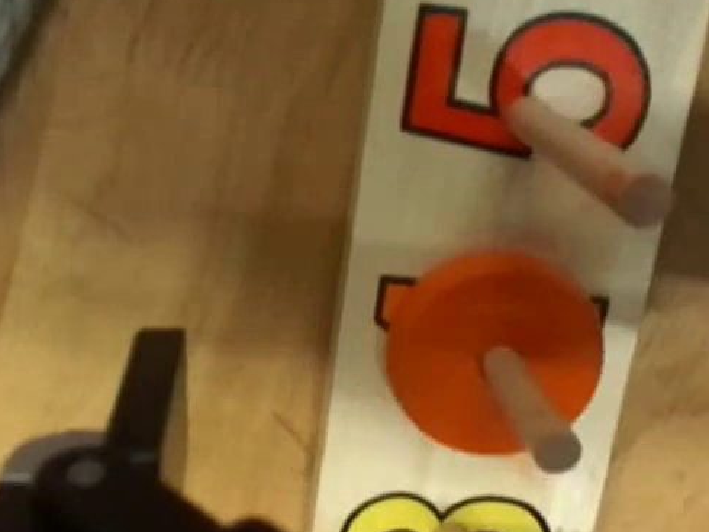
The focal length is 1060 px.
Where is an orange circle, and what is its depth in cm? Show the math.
Position in the image: (492, 300)
Opposite edges: (386, 353), (600, 353)
Size in the image = 600 - 386 = 214 px
True size: about 3.6 cm
Distance from the camera = focal length * true size / size in the image = 1060 * 3.6 / 214 = 17.8 cm
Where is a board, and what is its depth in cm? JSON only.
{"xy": [576, 29], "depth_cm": 17.4}
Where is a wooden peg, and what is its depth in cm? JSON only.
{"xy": [634, 192], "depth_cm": 12.9}
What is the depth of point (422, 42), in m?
0.174
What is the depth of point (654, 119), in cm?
17.8
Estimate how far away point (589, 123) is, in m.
0.179
